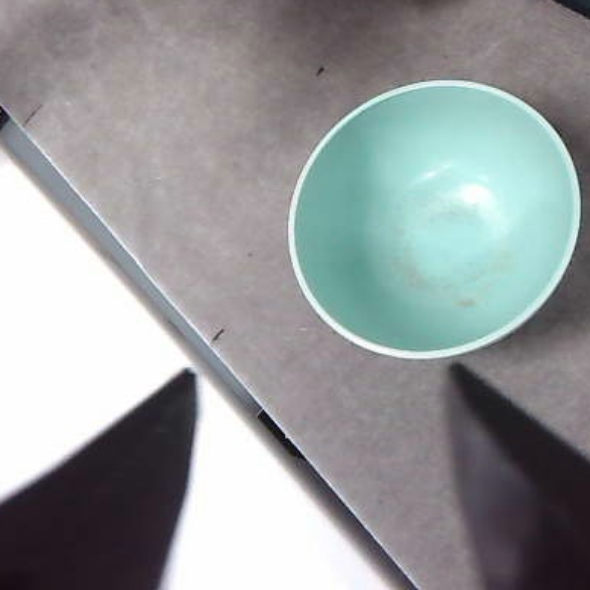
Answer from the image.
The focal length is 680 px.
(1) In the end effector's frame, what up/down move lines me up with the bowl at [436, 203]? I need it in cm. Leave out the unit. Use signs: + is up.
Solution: -3.9
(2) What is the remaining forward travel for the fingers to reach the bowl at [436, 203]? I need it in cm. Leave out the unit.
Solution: 21.0
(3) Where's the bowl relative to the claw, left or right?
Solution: right
